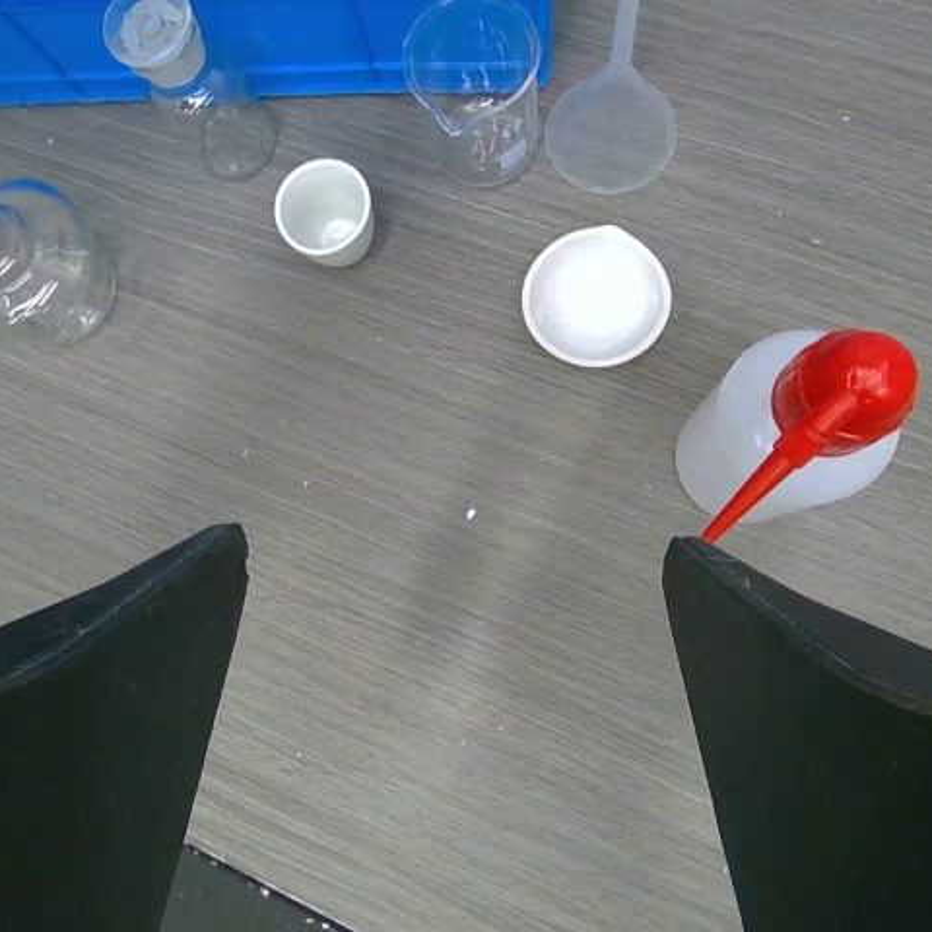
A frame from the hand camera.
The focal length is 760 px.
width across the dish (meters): 0.06
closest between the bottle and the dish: bottle
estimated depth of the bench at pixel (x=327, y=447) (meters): 0.37
